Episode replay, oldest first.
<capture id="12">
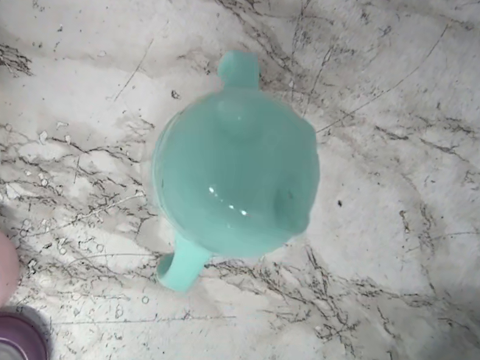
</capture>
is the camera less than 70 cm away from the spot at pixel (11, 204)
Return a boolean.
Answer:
true
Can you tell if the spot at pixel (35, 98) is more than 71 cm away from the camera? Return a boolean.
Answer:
false
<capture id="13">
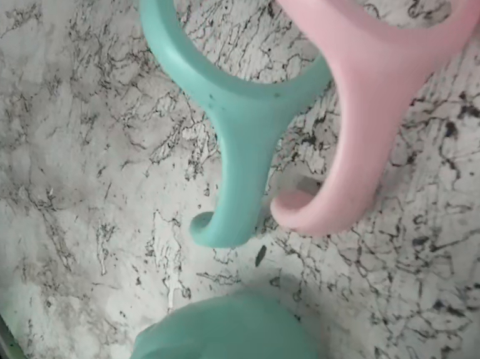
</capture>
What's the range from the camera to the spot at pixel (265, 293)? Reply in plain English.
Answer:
16.1 cm, roughly.
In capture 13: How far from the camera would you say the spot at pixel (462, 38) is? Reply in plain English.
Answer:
11.2 cm.
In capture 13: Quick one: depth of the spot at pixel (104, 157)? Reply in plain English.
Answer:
The spot at pixel (104, 157) sits about 25.9 cm away.
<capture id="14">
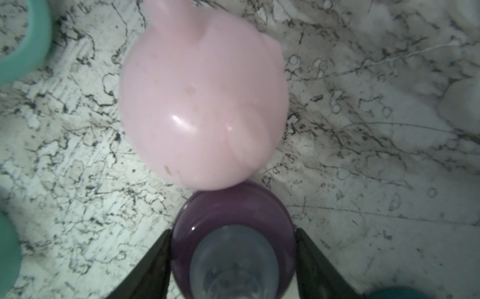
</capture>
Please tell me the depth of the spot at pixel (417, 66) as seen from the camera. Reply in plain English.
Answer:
Depth: 9.4 cm.
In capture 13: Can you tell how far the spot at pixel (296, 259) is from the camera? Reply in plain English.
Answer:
Roughly 15.4 cm.
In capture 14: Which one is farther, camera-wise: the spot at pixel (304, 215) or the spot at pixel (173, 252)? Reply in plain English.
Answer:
It's the spot at pixel (304, 215).
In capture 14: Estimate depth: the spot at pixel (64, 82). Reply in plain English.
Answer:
Around 9.1 cm.
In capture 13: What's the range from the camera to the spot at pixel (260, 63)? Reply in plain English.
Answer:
Looks like 17.9 cm.
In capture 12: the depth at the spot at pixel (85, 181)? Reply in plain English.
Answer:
It's 30.3 cm away.
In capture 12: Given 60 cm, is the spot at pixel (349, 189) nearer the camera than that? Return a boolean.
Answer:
true
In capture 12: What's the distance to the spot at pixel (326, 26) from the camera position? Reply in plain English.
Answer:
I'd say 34.6 cm.
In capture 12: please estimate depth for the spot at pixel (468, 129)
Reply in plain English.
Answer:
Depth: 38.4 cm.
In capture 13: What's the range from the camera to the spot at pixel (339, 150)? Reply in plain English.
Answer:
It's roughly 10.8 cm from the lens.
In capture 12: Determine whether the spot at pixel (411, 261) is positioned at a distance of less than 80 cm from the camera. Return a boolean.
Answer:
true
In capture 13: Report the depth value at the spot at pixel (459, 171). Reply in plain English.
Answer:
Close to 12.0 cm.
